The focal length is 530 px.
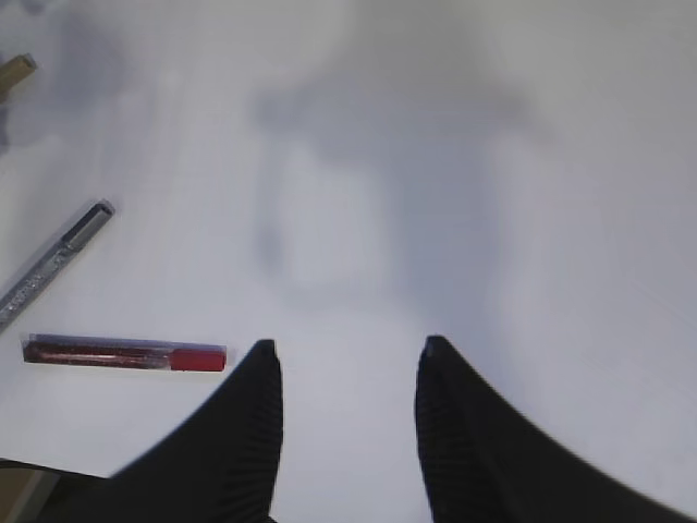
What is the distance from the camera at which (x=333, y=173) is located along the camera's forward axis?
1.147 feet

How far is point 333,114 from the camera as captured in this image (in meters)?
0.349

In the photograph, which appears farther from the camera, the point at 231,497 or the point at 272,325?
the point at 272,325

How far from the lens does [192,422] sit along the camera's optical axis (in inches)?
3.30

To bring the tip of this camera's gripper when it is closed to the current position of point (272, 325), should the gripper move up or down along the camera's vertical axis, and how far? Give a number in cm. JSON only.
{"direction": "down", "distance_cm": 3.0}

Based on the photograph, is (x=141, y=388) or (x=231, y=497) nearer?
(x=231, y=497)

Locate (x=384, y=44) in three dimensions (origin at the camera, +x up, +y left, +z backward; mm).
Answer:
(127, -22, -347)

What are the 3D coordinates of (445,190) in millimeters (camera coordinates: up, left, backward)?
(33, -62, -348)

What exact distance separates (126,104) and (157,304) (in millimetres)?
133

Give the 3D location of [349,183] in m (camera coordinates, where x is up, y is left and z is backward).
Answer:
(0.038, 0.001, -0.350)

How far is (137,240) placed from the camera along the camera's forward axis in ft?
1.160

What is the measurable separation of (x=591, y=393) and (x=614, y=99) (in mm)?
190

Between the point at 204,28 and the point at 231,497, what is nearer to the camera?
the point at 231,497

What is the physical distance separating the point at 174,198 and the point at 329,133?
110 millimetres

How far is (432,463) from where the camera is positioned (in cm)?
10.4

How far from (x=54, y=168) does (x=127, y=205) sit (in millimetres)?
53

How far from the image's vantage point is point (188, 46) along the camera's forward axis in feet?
1.146

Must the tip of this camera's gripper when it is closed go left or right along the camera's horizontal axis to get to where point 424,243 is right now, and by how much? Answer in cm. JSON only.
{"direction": "right", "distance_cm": 4.9}

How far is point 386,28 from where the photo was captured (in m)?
0.346

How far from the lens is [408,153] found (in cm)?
34.8

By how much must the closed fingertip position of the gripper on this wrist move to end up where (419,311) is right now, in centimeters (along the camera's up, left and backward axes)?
(-2.0, -4.6, -22.9)

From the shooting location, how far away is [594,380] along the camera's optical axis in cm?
34.9

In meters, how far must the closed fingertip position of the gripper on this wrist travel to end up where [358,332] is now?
0.233

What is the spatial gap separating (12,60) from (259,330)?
0.762 feet

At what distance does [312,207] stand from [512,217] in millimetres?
131
